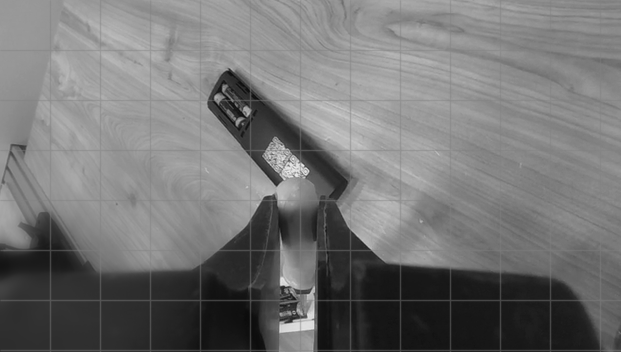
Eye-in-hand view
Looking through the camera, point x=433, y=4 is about 21.1 cm away.
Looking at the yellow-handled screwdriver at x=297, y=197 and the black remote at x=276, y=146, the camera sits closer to the yellow-handled screwdriver.
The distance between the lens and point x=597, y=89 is 16.7 cm.
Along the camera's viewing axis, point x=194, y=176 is 32.7 cm out.
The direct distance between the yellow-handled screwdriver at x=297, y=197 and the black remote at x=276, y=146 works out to 13.3 cm.
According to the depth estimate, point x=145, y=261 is 36.3 cm from the camera.
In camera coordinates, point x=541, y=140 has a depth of 17.8 cm.
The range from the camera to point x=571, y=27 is 17.3 cm.
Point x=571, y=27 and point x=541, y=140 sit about 5.6 cm from each other.
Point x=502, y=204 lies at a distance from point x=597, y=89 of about 6.7 cm.
